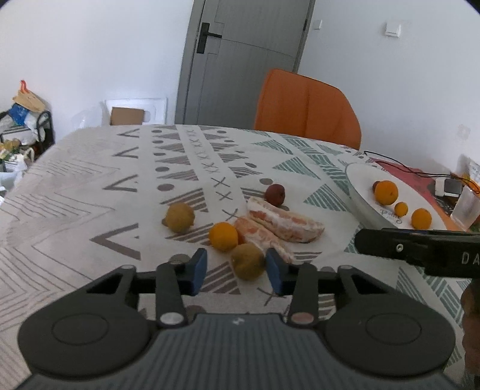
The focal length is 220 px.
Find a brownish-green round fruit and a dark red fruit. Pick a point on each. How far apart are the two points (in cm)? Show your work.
Brownish-green round fruit: pixel (247, 261), depth ≈ 15.7 cm
Dark red fruit: pixel (274, 194), depth ≈ 25.0 cm
Gap in the image plane ≈ 6.1 cm
Depth gap = 25.0 − 15.7 = 9.3 cm
Distance = √(gap in the image plane² + depth gap²) = √(6.1² + 9.3²) = 11.1 cm
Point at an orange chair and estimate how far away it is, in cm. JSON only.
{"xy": [306, 108], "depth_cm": 75.6}
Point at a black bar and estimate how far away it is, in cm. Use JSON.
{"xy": [420, 250], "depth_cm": 9.7}
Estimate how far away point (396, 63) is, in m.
0.732
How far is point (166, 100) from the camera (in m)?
1.404
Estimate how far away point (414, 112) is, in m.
0.709
